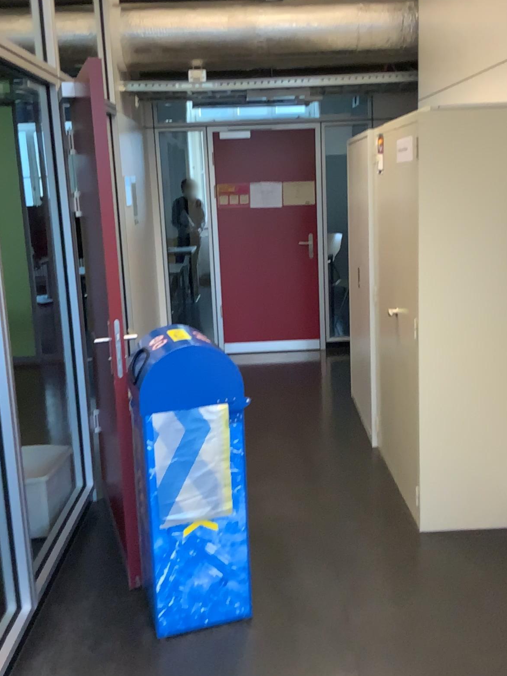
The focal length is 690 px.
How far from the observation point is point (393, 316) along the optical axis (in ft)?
12.2

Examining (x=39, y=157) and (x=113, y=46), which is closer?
(x=39, y=157)

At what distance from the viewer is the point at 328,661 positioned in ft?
7.81

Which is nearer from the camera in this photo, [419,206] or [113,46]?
[419,206]

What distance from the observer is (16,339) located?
3.30 meters

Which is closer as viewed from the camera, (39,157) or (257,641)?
(257,641)

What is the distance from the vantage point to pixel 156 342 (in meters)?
2.56

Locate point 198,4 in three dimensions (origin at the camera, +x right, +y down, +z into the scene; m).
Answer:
(-0.37, -2.23, 4.48)

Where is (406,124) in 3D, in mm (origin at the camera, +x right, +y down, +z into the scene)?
(768, -1067, 3361)

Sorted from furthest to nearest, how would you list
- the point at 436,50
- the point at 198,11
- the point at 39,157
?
the point at 198,11, the point at 436,50, the point at 39,157

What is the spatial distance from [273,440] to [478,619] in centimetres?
193

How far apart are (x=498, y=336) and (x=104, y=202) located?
1.87 m

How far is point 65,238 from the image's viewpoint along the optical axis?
338cm

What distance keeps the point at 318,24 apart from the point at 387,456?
3049 millimetres

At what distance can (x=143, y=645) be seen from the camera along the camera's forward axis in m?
2.52

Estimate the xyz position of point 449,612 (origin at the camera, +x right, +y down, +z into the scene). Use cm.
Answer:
(73, 102, 260)

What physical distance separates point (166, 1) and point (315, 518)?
3.47m

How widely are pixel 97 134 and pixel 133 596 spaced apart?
1.91 m

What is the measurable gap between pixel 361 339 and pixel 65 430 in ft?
6.39

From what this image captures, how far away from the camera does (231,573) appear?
263cm

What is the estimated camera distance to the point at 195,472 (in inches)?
98.4

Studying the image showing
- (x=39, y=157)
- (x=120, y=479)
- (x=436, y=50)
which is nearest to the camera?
(x=120, y=479)

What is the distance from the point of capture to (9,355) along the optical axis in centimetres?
325
